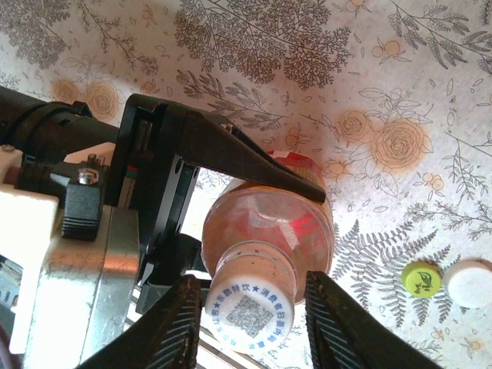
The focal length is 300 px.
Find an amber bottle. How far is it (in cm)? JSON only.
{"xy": [273, 223], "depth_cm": 13.5}
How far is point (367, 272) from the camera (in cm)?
27.7
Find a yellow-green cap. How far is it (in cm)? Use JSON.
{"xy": [420, 277], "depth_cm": 25.8}
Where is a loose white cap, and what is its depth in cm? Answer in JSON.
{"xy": [469, 283], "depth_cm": 25.3}
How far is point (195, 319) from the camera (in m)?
0.087
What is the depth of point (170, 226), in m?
0.185
